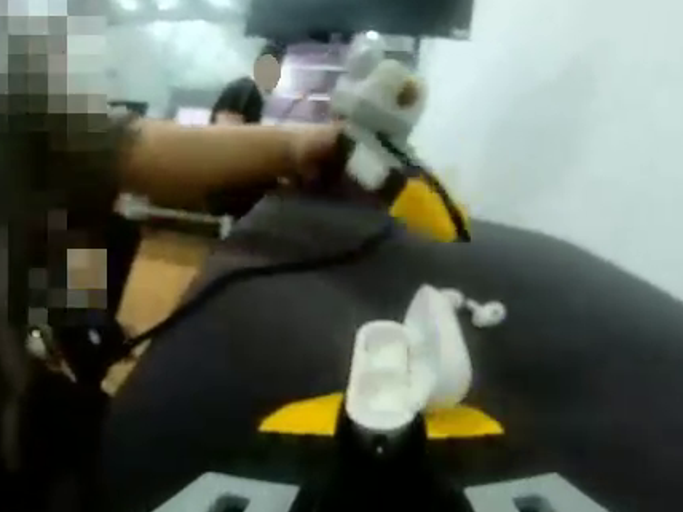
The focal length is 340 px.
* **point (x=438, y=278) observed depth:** 11.5 inches
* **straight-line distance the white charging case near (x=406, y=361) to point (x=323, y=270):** 6.7 inches
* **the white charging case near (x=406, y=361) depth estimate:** 4.1 inches
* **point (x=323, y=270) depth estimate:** 10.6 inches
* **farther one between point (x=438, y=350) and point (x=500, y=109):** point (x=500, y=109)
